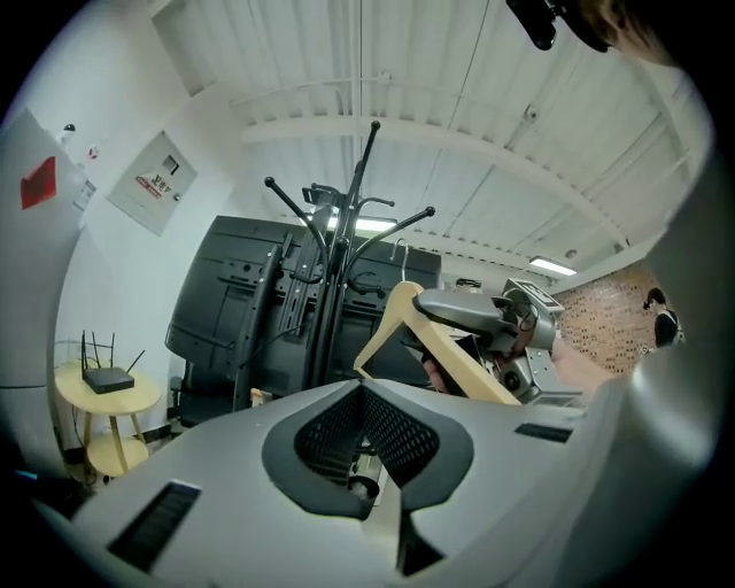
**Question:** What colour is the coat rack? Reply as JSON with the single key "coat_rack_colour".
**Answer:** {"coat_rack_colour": "black"}

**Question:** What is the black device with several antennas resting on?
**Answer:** A small round wooden table

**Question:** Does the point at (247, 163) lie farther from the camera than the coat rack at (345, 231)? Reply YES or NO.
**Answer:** YES

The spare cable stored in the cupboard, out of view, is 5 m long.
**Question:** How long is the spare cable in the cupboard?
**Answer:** 5 m

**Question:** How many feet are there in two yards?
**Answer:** There are six feet in two yards.

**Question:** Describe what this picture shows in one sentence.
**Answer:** A fisheye view of an indoor room shows a wooden hanger near a coat rack, with a large black panel on a stand behind it and a small round table to the left.

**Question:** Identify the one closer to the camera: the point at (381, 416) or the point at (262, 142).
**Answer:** the point at (381, 416)

